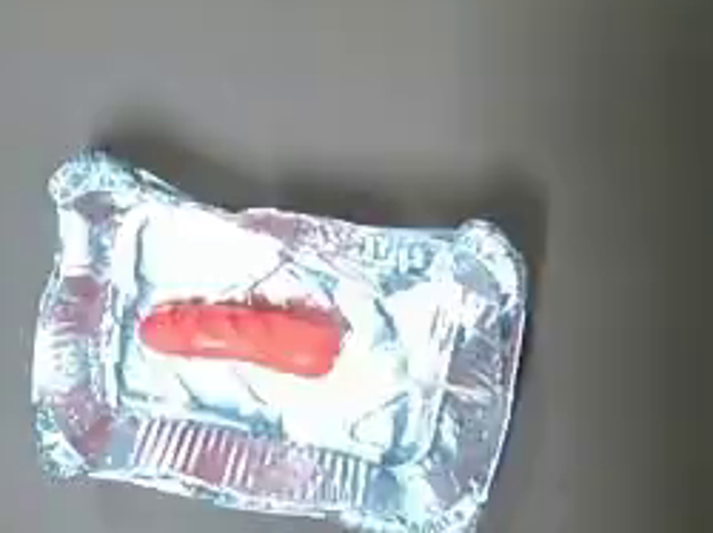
Edge to edge, how wide is the foil pan near x=84, y=391?

143 millimeters

What's the spatial distance between the sausage near x=243, y=337 and the foil pan near x=84, y=391?

80 millimeters

Figure out the length of the foil pan near x=84, y=391.

223 millimeters

